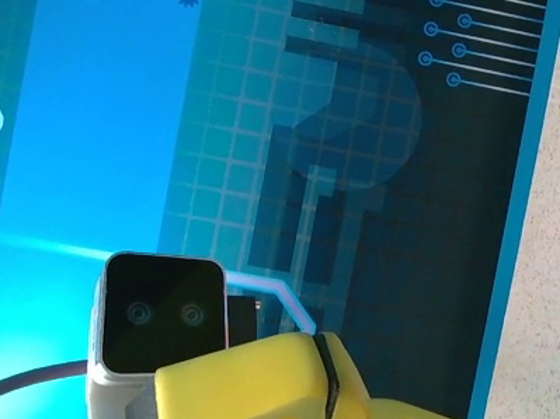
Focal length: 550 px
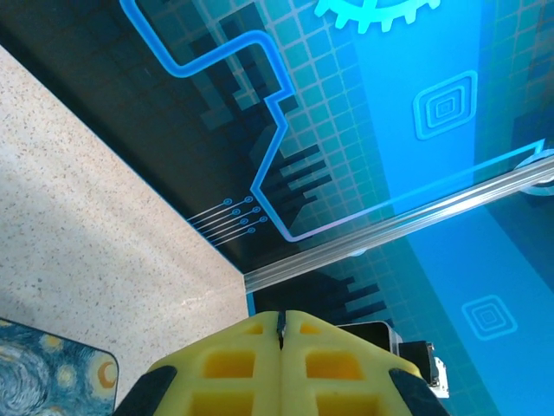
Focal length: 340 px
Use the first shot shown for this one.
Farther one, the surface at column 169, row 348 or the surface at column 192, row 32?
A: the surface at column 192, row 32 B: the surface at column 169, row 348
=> A: the surface at column 192, row 32
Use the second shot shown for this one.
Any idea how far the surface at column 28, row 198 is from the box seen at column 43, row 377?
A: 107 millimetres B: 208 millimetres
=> B: 208 millimetres
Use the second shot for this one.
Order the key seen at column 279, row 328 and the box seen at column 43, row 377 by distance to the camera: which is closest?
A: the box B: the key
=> B: the key
